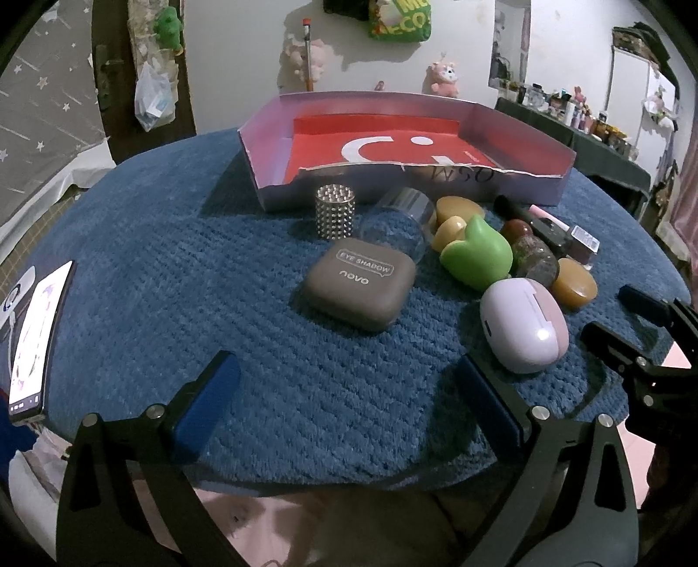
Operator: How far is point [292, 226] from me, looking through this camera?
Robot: 18.5 cm.
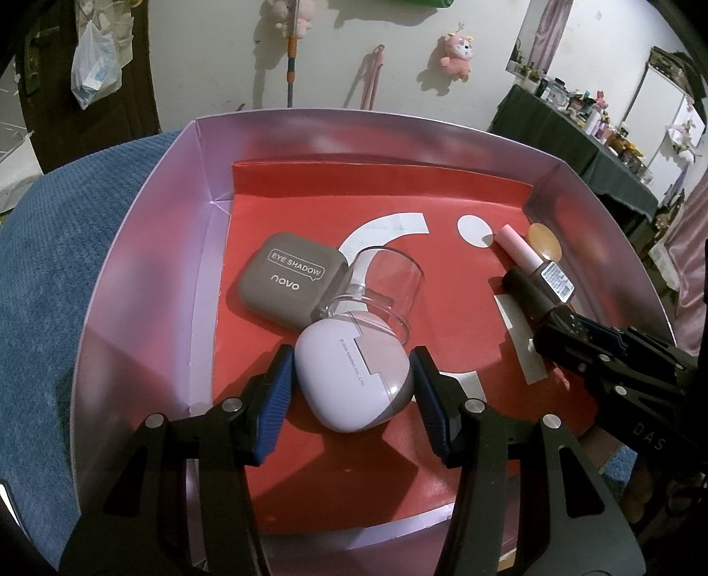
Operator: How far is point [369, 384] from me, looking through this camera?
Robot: 9.7 cm.
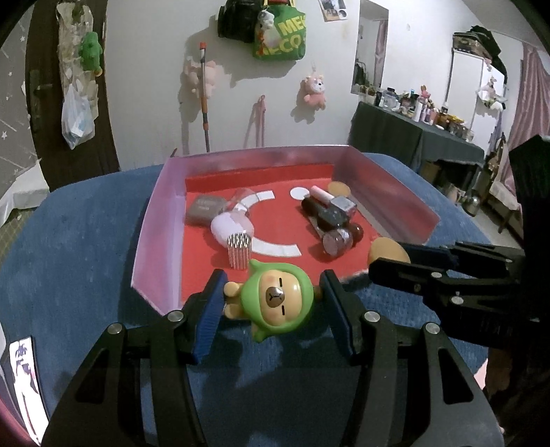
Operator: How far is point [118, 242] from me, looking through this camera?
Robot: 23.5 cm.
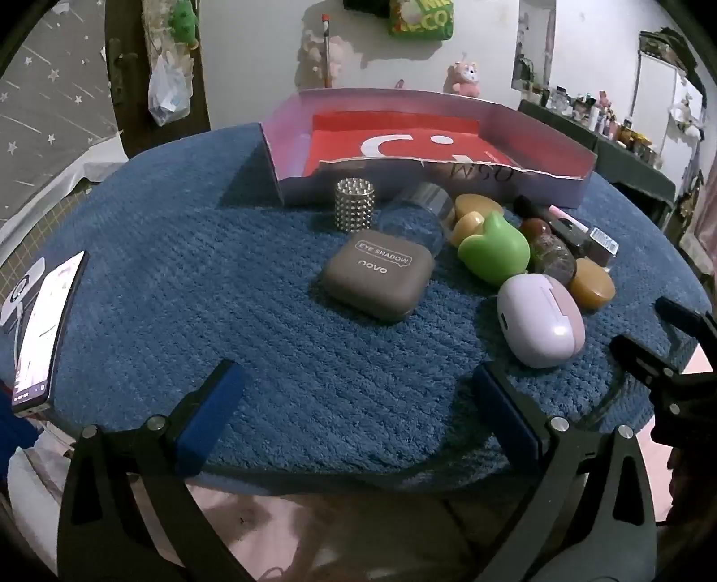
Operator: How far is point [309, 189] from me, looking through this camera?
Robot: 18.8 cm.
